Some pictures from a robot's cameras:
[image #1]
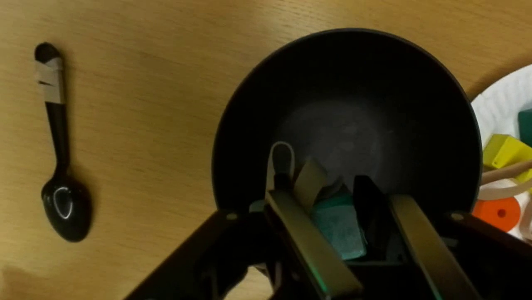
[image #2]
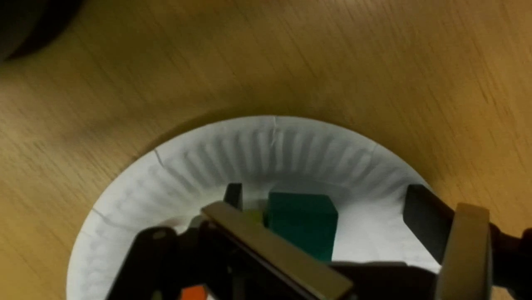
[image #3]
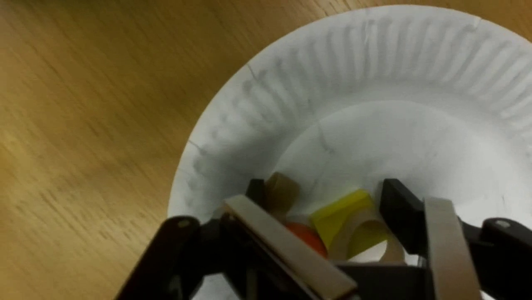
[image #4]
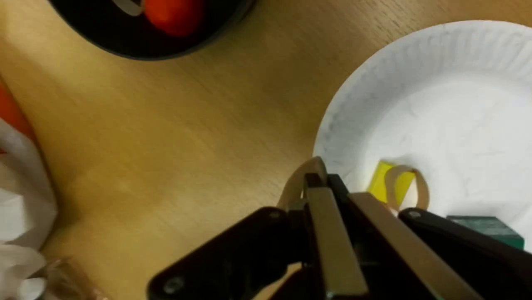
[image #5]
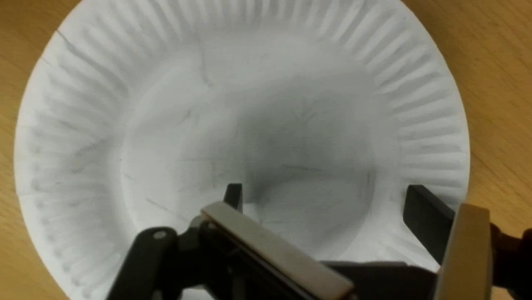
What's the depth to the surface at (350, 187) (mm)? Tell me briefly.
172 millimetres or so.
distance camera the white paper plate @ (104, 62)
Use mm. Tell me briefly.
About 157 millimetres from the camera.
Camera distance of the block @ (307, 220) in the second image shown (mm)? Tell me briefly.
150 millimetres, roughly.
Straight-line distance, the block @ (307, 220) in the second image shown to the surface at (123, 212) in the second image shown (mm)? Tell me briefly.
100 millimetres or so.
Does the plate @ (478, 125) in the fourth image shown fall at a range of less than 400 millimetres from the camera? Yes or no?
Yes
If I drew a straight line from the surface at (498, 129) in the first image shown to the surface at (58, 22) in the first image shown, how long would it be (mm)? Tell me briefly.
Estimated: 367 millimetres.
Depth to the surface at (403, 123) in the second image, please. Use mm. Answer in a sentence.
The depth is 164 millimetres.
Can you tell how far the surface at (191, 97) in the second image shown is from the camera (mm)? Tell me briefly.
Depth: 160 millimetres.
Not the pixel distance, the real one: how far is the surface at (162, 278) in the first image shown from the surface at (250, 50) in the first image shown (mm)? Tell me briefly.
About 200 millimetres apart.
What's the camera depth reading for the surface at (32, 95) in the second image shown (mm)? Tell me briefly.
159 millimetres.
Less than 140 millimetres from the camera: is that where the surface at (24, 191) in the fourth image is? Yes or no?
No
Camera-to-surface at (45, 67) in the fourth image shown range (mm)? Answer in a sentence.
The surface at (45, 67) in the fourth image shown sits about 296 millimetres away.
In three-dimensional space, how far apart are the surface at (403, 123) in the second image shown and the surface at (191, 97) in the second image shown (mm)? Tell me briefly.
113 millimetres
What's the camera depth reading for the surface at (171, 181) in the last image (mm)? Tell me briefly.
Roughly 173 millimetres from the viewpoint.
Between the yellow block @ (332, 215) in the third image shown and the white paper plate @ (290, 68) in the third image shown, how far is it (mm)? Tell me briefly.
Around 78 millimetres, point to point.
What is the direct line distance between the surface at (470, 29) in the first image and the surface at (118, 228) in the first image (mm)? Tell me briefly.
Roughly 335 millimetres in a straight line.
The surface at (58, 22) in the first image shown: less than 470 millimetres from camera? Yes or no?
Yes
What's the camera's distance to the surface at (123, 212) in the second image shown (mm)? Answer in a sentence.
The surface at (123, 212) in the second image shown sits about 167 millimetres away.
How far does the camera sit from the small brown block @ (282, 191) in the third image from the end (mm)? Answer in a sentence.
It's 161 millimetres away.
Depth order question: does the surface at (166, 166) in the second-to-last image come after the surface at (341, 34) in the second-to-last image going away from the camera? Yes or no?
Yes
